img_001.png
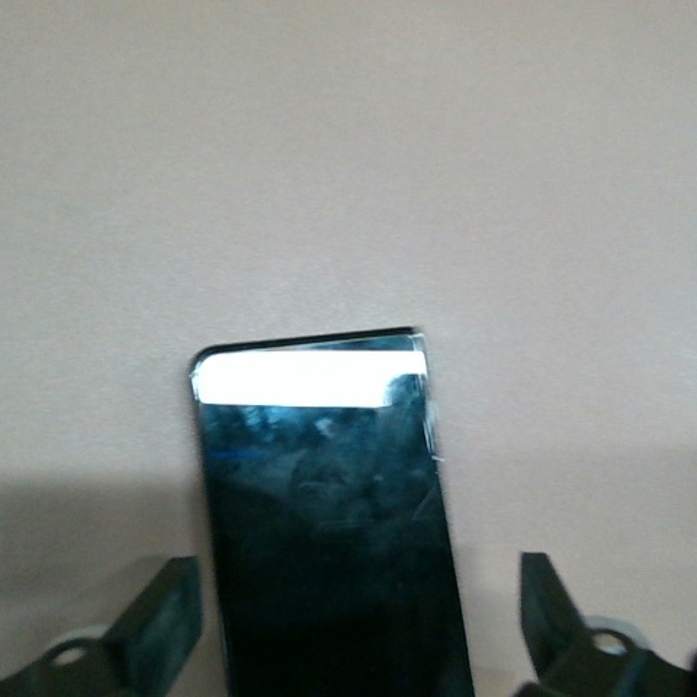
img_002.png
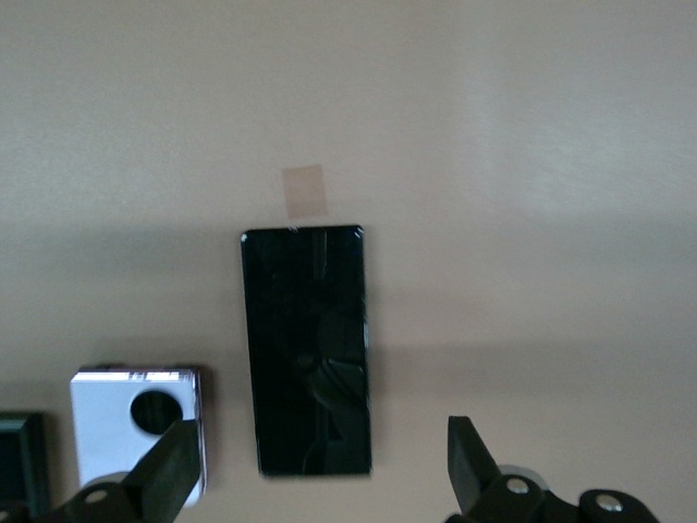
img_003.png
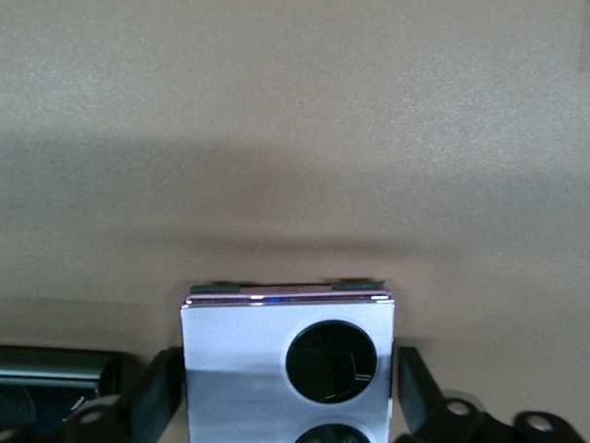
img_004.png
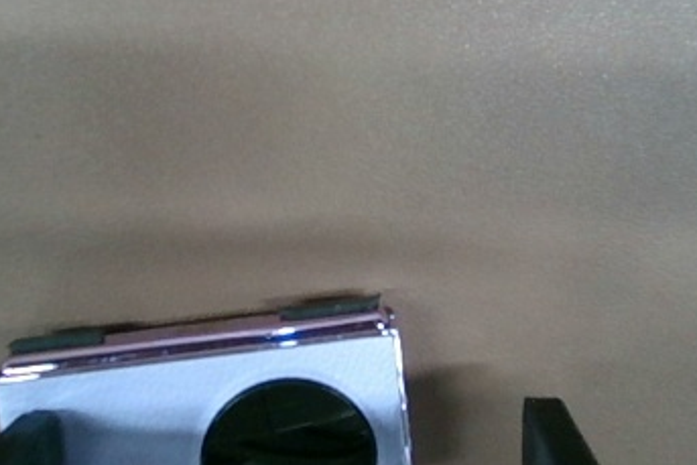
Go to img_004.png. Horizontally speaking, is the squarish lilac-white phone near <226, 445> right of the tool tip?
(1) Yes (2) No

(2) No

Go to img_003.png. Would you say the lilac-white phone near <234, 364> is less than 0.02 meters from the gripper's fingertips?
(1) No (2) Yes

(1) No

